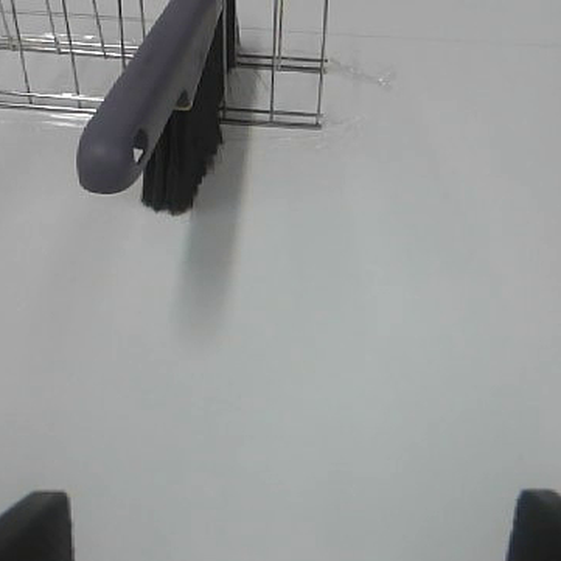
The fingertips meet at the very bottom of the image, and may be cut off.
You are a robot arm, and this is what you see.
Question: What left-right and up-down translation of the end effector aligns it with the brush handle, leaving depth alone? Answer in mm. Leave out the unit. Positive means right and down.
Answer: -61, -55

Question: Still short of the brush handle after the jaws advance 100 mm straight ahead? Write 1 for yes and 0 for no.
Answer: 1

